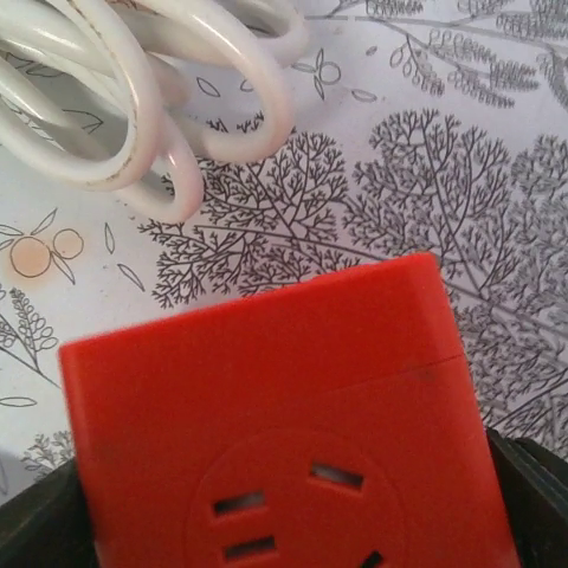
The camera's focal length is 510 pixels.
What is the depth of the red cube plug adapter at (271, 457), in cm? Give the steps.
True span ≈ 5.9 cm
Opposite edges: (87, 502), (477, 407)
Span in pixels = √((477 - 87)² + (502 - 407)²) = 401 px
Distance = focal length × true span / span in pixels = 510 × 5.9 / 401 = 7.5 cm
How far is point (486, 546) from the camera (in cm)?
7.3
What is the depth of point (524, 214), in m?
0.129
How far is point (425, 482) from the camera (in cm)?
7.3
